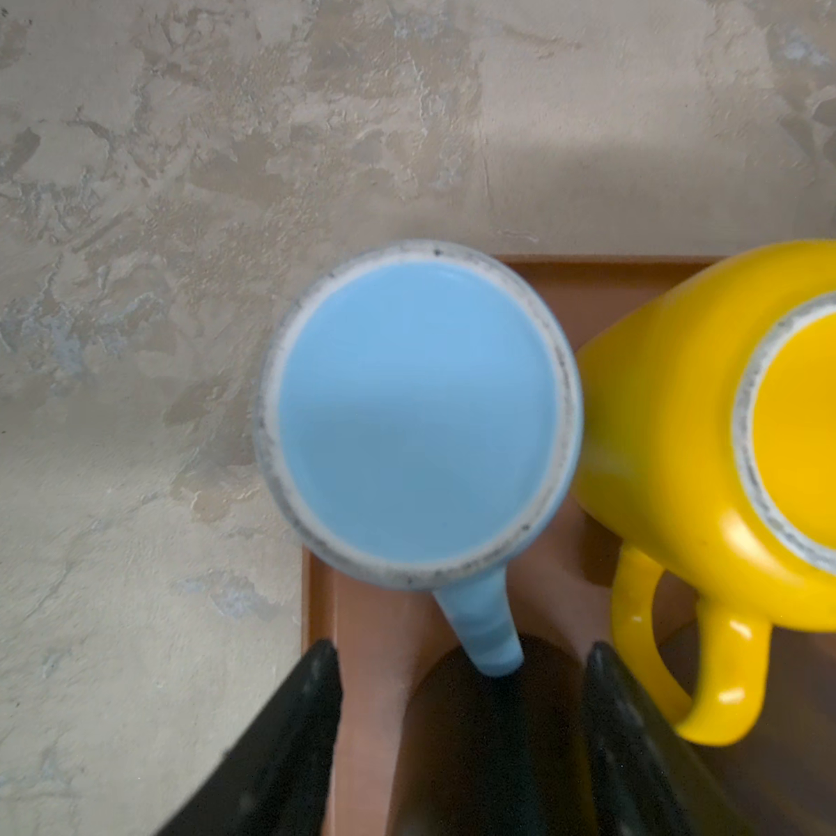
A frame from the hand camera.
Input: Rotate this image 180 degrees: would the handle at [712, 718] then appear lower than the light blue mug at [419, 398]?
(A) no
(B) yes
Output: A
Input: In a mirror-image copy of the picture, is the yellow mug at [795, 454] farther left than the light blue mug at [419, 398]?
(A) yes
(B) no
Output: A
Input: The yellow mug at [795, 454] should sit in the middle of the final image. Trimming is not allowed, only adding canvas: which side, left or right?
(A) right
(B) left
Output: A
Input: Would the handle be on the right or left hand side of a person facing the camera head-on?
(A) right
(B) left
Output: B
Input: To slide the light blue mug at [419, 398] horizontally in the image until it touches the handle, which way does the light blue mug at [419, 398] move, right or left?
(A) right
(B) left
Output: A
